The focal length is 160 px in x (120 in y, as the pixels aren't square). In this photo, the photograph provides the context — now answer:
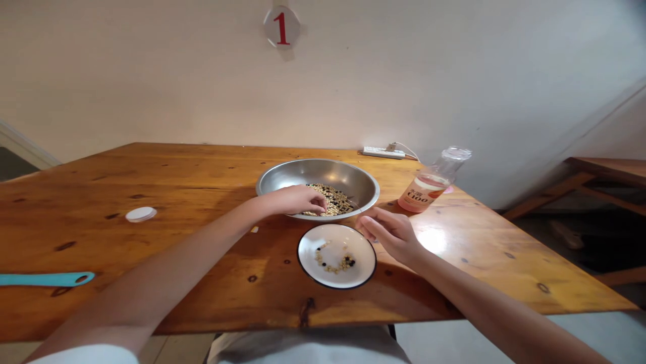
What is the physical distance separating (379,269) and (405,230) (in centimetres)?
11.6

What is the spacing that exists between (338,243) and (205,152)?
634 mm

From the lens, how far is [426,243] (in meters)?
0.303

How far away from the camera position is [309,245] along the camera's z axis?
255mm

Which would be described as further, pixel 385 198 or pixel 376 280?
pixel 385 198

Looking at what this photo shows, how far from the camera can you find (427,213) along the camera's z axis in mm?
375

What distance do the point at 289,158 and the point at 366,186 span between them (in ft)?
1.164

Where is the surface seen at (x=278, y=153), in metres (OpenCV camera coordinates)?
(-0.153, -0.151, 0.629)

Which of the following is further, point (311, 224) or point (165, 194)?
point (165, 194)

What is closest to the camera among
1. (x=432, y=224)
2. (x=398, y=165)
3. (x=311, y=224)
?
(x=311, y=224)

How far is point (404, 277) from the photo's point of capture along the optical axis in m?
0.243

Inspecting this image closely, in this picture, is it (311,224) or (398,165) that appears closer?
(311,224)

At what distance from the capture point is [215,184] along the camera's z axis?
16.65 inches

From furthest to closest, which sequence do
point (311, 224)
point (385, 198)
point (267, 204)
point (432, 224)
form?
point (385, 198)
point (432, 224)
point (311, 224)
point (267, 204)

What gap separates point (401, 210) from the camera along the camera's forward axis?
382 mm

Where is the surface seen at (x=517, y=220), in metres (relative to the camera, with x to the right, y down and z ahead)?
(1.518, 0.384, 1.194)

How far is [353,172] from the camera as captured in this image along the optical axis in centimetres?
36.9

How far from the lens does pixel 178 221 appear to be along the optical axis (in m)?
0.308

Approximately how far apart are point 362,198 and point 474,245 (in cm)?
23.7

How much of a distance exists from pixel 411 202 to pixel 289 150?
1.657 ft

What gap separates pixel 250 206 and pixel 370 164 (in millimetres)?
502

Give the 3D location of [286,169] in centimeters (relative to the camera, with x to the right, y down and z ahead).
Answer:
(-7.3, -4.3, 38.7)

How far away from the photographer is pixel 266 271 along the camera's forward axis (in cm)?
23.6
